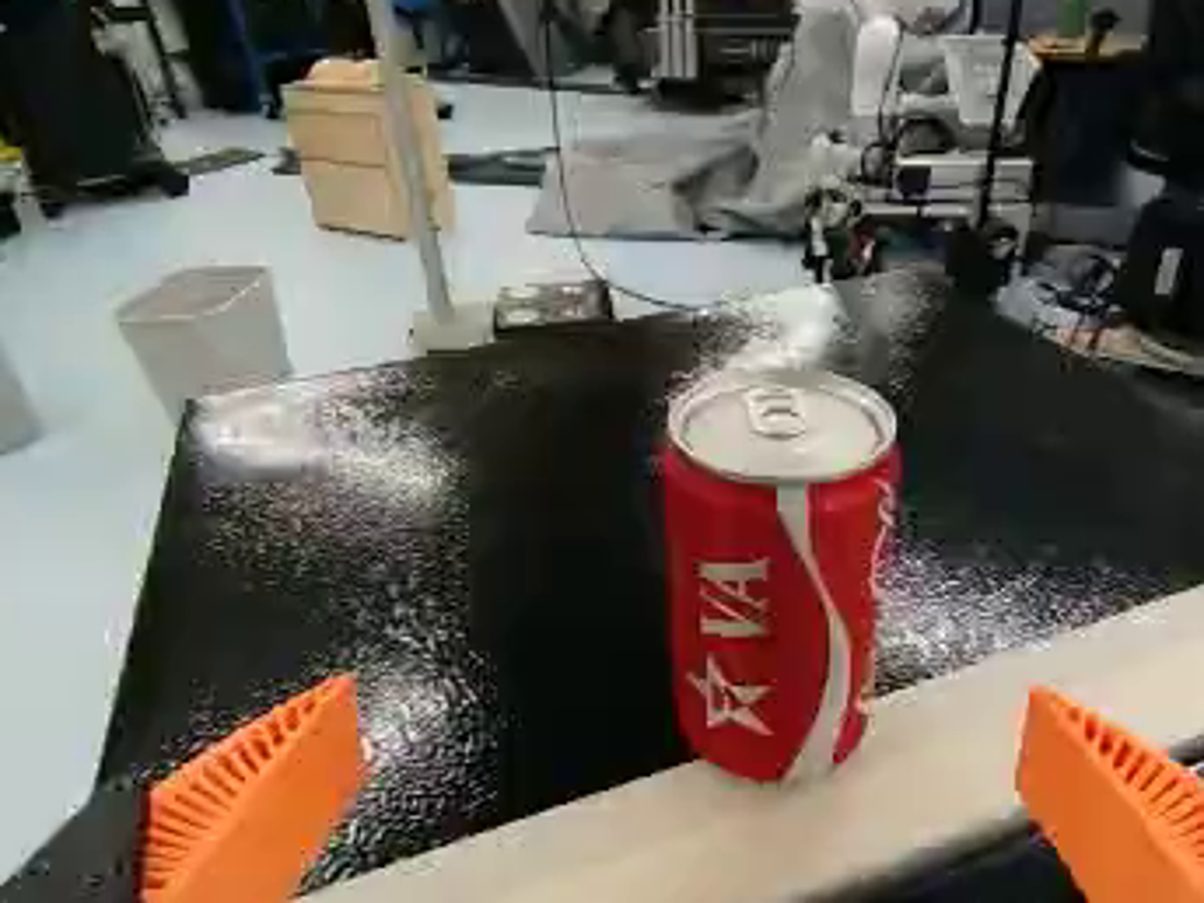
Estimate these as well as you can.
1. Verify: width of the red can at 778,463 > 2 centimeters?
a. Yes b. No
a
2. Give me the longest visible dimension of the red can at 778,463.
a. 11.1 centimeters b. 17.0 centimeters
a
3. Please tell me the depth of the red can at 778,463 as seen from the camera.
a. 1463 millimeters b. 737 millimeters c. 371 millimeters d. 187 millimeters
d
